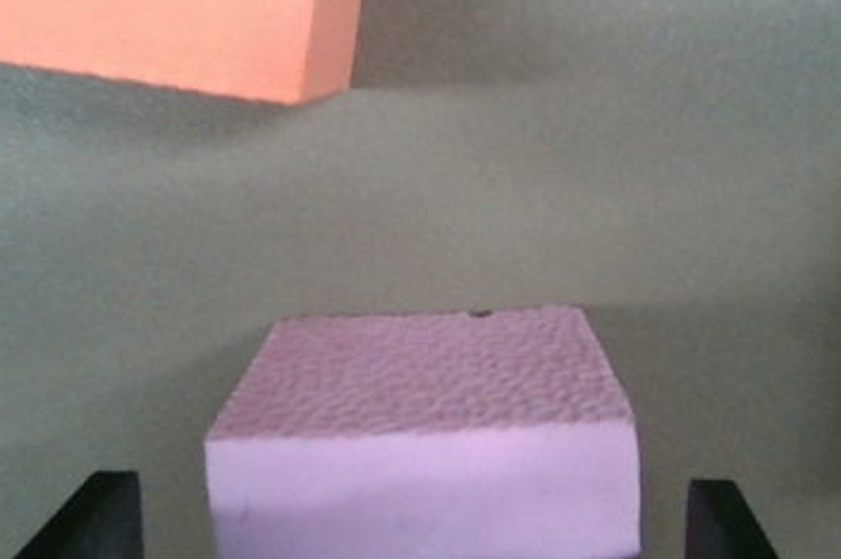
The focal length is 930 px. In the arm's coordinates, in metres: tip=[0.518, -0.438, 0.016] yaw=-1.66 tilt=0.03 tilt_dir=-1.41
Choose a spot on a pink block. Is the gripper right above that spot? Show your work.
Pink block: pixel (426, 514)
Where the gripper would land: (415, 525)
Error right in the picture ≈ 0.003 m
Error up in the picture ≈ 0.018 m
Picture right, in the arm's axes = (cos(yaw), sin(yaw)) = (cos(-1.66), sin(-1.66)) = (-0.089, -0.996)
Picture up, in the arm's axes = (-sin(yaw), cos(yaw)) = (0.996, -0.089)
Move = error right * picture right + error up * picture up = 0.003 * (-0.089, -0.996) + 0.018 * (0.996, -0.089) = (0.018, -0.005) m
Target = tip + move = (0.518, -0.438) + (0.018, -0.005) = (0.536, -0.443) m
Length of the move = sqrt(0.018^2 + (-0.005)^2) = 0.019 m
Lined up (within 0.02 m)? 0.019 < 0.02, so yes
